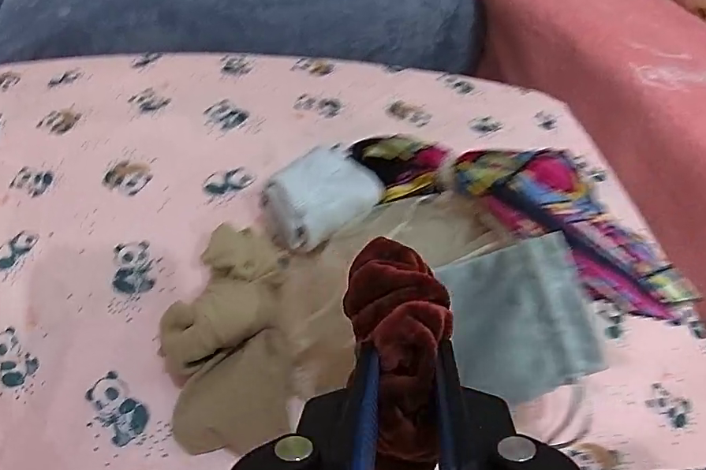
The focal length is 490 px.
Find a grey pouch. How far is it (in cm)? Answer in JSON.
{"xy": [523, 337], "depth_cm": 20.6}
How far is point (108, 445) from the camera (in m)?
0.178
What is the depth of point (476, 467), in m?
0.075
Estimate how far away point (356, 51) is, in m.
0.649
